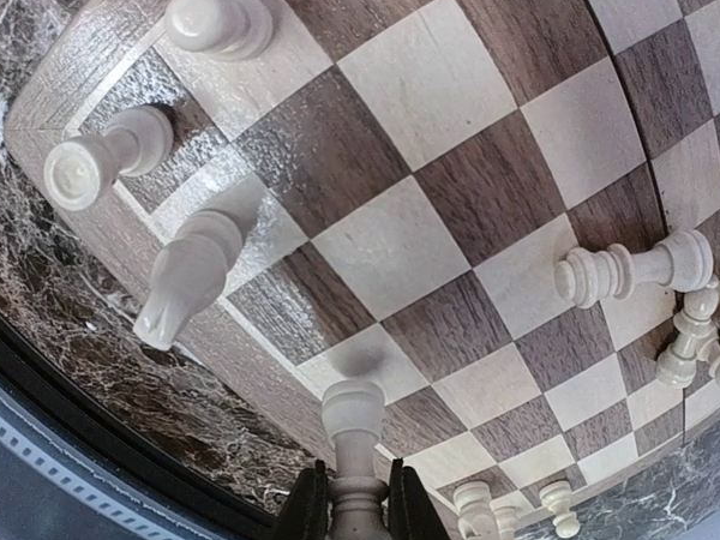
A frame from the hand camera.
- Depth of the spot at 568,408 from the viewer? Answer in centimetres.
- Around 13.5 centimetres.
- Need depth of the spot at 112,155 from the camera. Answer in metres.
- Approximately 0.064 metres.
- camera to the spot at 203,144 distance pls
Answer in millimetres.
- 88 millimetres.
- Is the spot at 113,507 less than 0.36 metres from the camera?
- yes
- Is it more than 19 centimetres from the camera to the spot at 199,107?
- no
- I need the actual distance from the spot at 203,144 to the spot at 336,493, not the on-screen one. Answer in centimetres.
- Close to 8.4 centimetres.
